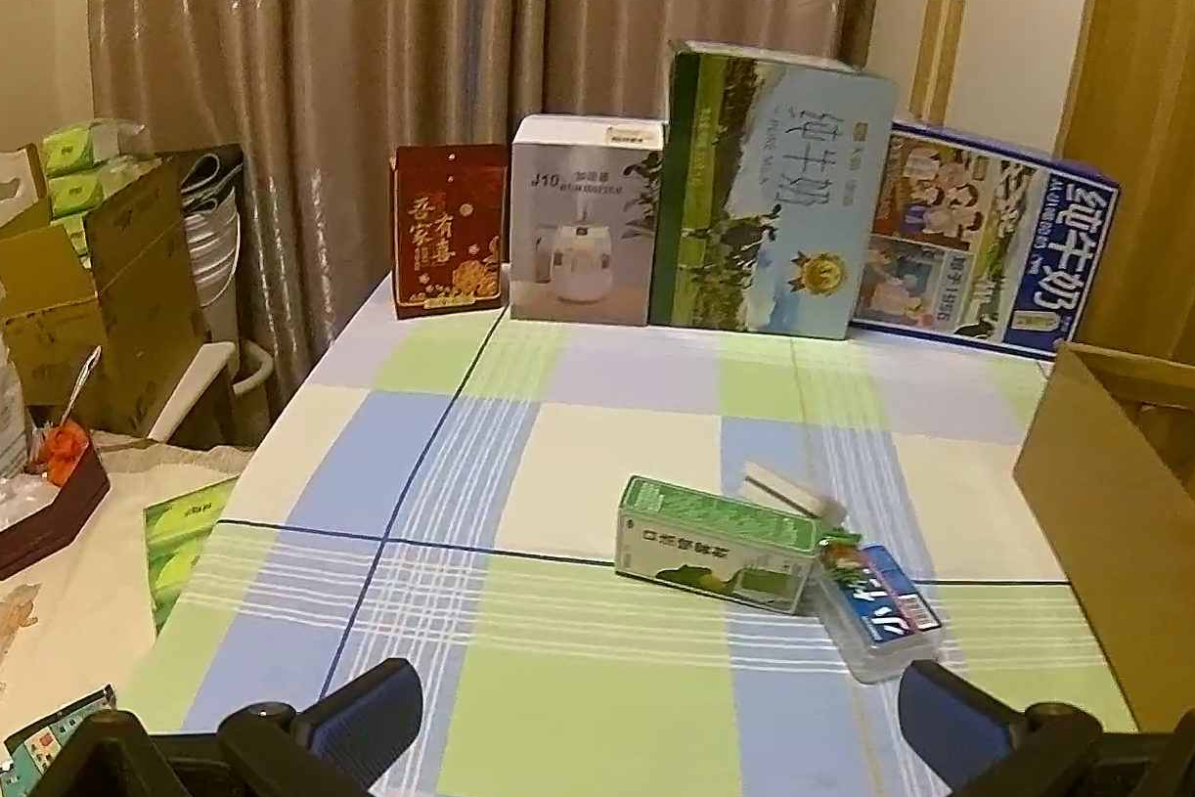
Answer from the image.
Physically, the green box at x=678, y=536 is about 11.3 cm in length.
